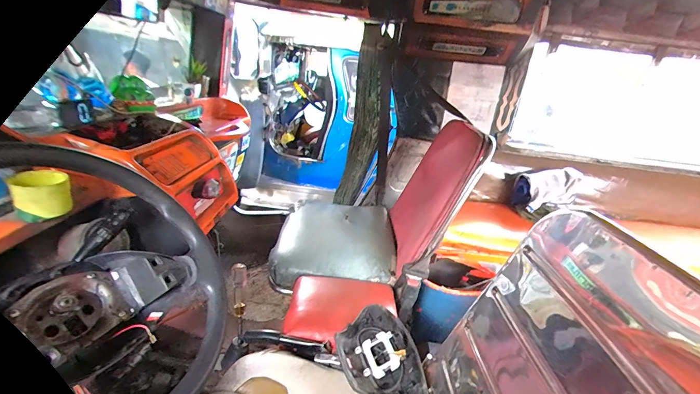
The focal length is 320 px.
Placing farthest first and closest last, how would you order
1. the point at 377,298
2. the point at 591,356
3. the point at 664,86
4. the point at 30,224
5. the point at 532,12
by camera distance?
the point at 664,86, the point at 532,12, the point at 377,298, the point at 30,224, the point at 591,356

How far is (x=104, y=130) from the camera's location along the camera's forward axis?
675mm

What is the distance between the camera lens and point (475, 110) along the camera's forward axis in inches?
55.43

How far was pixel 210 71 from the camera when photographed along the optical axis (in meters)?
1.129

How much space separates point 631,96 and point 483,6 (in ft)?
2.745

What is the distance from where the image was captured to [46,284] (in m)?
0.386

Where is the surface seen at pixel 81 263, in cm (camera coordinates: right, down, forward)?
(-37.5, 9.3, 44.2)

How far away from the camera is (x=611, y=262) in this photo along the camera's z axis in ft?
1.313

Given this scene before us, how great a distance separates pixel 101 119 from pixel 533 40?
1.474 metres

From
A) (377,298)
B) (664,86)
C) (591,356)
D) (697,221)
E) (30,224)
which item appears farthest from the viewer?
(697,221)

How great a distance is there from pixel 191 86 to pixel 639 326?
1.218m

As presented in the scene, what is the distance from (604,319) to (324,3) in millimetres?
1413

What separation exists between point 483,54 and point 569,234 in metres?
1.075

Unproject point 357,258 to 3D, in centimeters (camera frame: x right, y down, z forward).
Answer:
(2.4, 20.8, 107.7)

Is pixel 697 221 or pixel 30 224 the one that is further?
pixel 697 221

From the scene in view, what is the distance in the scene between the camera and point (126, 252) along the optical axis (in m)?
0.462

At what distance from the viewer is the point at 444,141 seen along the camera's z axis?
1.215 m

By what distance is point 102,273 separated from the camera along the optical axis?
0.441 metres

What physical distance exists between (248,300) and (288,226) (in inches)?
17.41

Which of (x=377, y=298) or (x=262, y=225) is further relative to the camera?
(x=262, y=225)

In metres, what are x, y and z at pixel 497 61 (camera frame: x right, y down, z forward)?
(0.600, -0.554, 1.316)

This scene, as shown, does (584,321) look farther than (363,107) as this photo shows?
No

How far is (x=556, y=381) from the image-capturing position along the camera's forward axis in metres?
0.412
